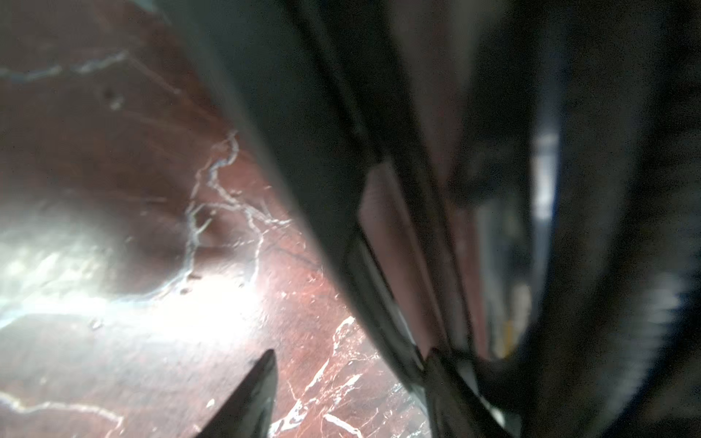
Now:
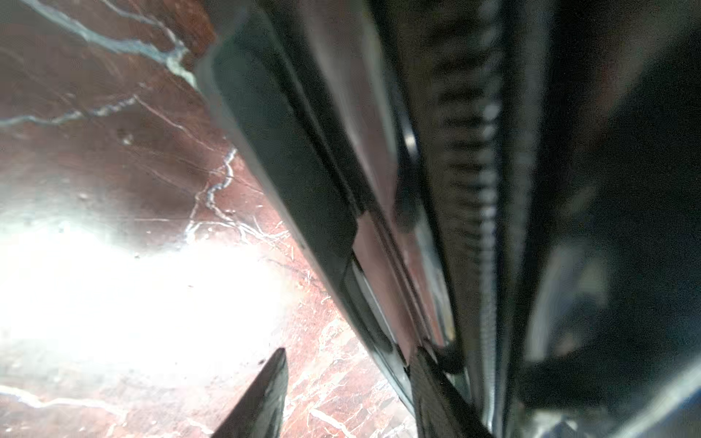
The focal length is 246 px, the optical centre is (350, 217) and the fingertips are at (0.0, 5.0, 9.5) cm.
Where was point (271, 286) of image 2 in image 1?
[280, 278]
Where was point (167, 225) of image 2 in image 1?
[164, 206]
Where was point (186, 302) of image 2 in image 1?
[187, 295]
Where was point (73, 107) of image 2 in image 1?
[52, 61]
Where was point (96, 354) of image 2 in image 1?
[87, 353]
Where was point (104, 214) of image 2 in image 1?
[92, 191]
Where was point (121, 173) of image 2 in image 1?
[109, 143]
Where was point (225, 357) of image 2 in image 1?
[232, 357]
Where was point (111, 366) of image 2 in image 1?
[105, 366]
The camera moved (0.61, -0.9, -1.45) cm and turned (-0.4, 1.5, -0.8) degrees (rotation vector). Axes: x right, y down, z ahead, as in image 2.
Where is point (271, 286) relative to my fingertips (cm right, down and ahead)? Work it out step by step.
In image 1: (280, 278)
Lens distortion: small, but non-square pixels can throw off triangulation
Depth by eye ≈ 15.0 cm
Right of the camera ≈ -4.8 cm
Down from the camera ≈ 3.9 cm
Offset = (right, down, depth) - fingertips = (-4.8, 3.9, 15.0) - (0.0, 5.0, 9.5) = (-4.8, -1.1, 5.5) cm
Would closing now pinch that exact spot? no
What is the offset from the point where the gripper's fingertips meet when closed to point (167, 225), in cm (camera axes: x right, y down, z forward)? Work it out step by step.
In image 1: (164, 206)
Lens distortion: small
Corrected for the turn = (164, 206) rotated by (0.4, -1.5, 0.8) degrees = (154, 201)
Disparity in y = 201 - 225 = -24 px
Pixels from centre = 201 - 217 = -16 px
Depth = (focal length * move down - pixels from centre * move ahead) / disparity = (246 * (-0.9) - (-16) * (-1.45)) / (-24) = (-221.4 - 23.2) / (-24) = -244.6 / (-24) = 10.2 cm
Right of the camera = (x - centre x) * depth / focal length = (167 - 350) * 10.2 / 246 = -7.6 cm
Down from the camera = (y - centre y) * depth / focal length = (225 - 217) * 10.2 / 246 = 0.3 cm
Offset = (right, down, depth) - fingertips = (-7.6, 0.3, 10.2) - (0.0, 5.0, 9.5) = (-7.6, -4.7, 0.7) cm
Would closing now pinch that exact spot? no
